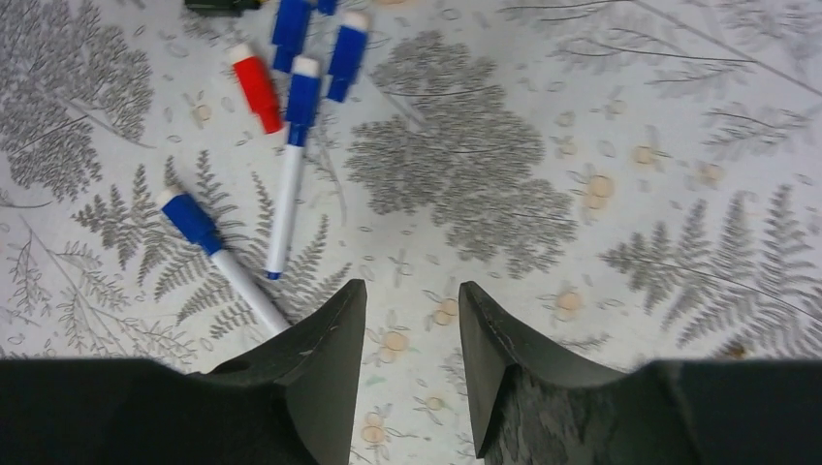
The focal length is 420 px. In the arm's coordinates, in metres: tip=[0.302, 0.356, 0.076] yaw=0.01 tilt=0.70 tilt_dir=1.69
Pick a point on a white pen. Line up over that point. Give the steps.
White pen: at (303, 92)
Spot straight below the gripper: (427, 248)
Offset right in the image: about -0.057 m
Offset up in the image: about 0.077 m
Image right, in the arm's axes = (cos(yaw), sin(yaw)) = (cos(0.01), sin(0.01)) = (1.000, 0.010)
Image up, in the arm's axes = (-sin(yaw), cos(yaw)) = (-0.010, 1.000)
Move = offset right * image right + offset up * image up = -0.057 * (1.000, 0.010) + 0.077 * (-0.010, 1.000) = (-0.058, 0.076) m
Target = tip + move = (0.302, 0.356) + (-0.058, 0.076) = (0.244, 0.432) m
Length of the move = sqrt((-0.058)^2 + 0.076^2) = 0.096 m
Lined up to begin with (within 0.02 m)? 0.096 >= 0.02, so no
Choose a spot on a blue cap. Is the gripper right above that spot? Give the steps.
Blue cap: at (180, 208)
Spot straight below the gripper: (427, 248)
Offset right in the image: about -0.126 m
Offset up in the image: about 0.022 m
Image right, in the arm's axes = (cos(yaw), sin(yaw)) = (cos(0.01), sin(0.01)) = (1.000, 0.010)
Image up, in the arm's axes = (-sin(yaw), cos(yaw)) = (-0.010, 1.000)
Move = offset right * image right + offset up * image up = -0.126 * (1.000, 0.010) + 0.022 * (-0.010, 1.000) = (-0.126, 0.021) m
Target = tip + move = (0.302, 0.356) + (-0.126, 0.021) = (0.176, 0.377) m
Length of the move = sqrt((-0.126)^2 + 0.021^2) = 0.128 m
Lined up (within 0.02 m)? 0.128 >= 0.02, so no
